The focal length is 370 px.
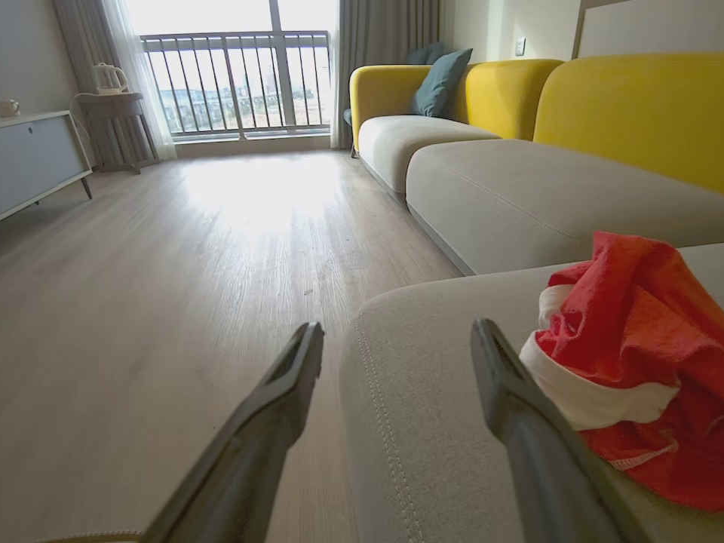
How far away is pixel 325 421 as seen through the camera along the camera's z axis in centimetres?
76.0

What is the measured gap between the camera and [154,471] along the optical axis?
0.70 meters

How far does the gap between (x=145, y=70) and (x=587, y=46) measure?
323.7 cm

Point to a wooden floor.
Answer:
(137,302)

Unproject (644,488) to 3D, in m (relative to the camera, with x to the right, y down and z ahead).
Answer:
(0.185, 0.143, 0.226)

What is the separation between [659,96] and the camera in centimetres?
94.9

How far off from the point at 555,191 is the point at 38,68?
330.8 cm

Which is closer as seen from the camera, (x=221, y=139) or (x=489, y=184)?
(x=489, y=184)

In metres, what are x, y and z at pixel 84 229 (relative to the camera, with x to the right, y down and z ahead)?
(-1.362, -0.206, 1.923)

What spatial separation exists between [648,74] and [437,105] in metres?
1.41

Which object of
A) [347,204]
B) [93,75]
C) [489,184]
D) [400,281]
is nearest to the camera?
[489,184]

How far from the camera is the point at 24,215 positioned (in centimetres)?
221.0

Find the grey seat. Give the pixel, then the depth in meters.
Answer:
[440,421], 0.302 meters

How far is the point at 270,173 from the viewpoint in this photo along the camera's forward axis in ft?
9.06

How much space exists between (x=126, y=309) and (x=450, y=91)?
206.2 cm

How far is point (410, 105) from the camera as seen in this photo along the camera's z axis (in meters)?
2.62

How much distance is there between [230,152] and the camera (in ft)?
11.45

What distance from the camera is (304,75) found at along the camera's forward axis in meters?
3.54

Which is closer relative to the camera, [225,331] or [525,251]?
[525,251]
